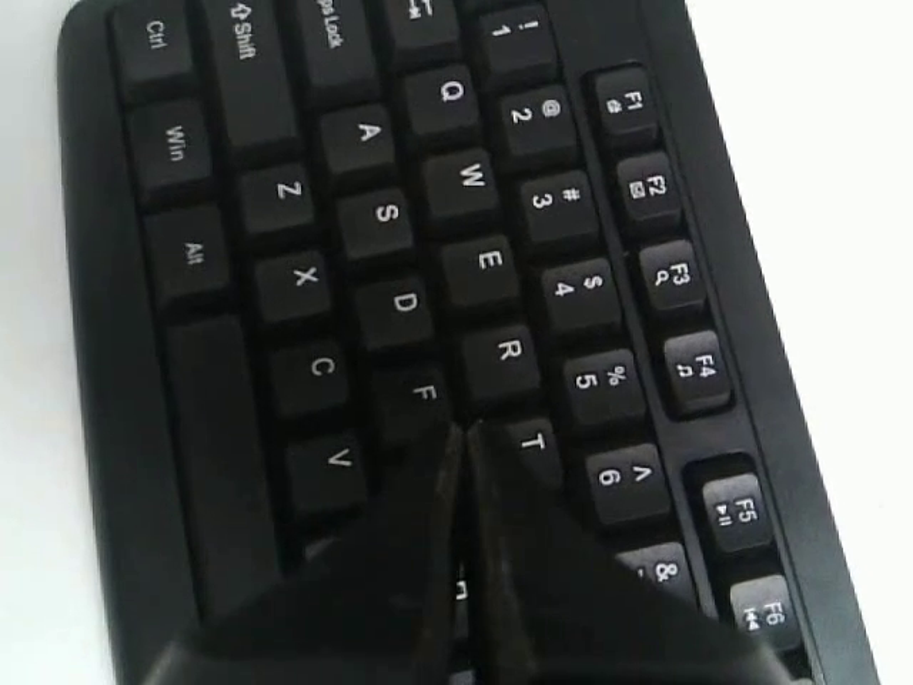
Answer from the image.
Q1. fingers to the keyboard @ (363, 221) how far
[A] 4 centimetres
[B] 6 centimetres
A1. [B]

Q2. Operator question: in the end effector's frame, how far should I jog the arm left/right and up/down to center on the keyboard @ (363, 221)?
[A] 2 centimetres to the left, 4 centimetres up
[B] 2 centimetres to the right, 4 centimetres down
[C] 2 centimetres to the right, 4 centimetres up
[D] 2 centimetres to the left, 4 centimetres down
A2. [A]

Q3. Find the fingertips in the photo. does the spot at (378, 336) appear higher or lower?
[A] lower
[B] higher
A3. [B]

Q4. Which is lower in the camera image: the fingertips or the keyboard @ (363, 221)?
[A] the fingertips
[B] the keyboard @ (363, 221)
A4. [A]

